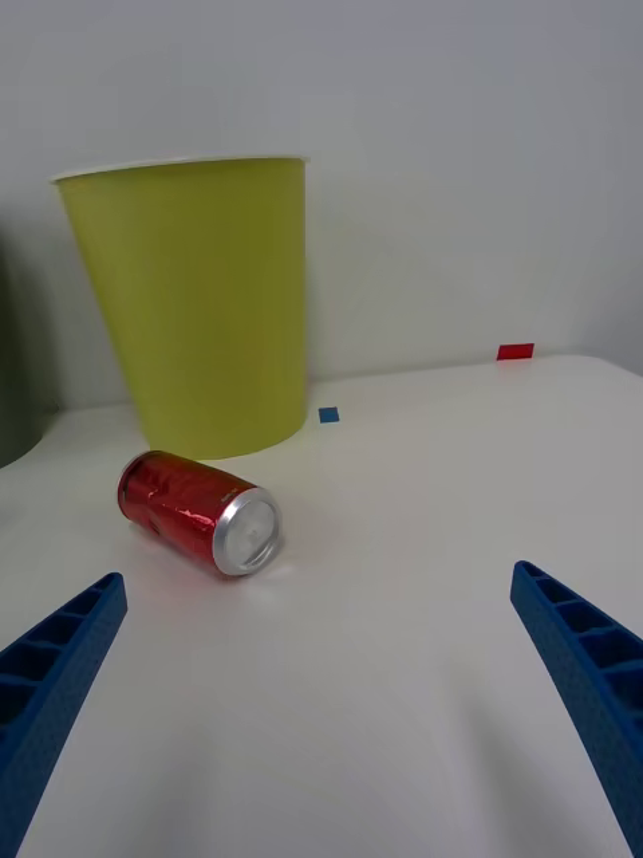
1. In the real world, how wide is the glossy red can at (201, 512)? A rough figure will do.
5 cm wide.
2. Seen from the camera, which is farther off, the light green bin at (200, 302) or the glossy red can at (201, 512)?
Probably the light green bin.
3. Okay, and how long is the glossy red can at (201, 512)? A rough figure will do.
About 11 cm.
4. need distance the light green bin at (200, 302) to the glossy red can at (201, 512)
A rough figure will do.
It's about 17 cm.
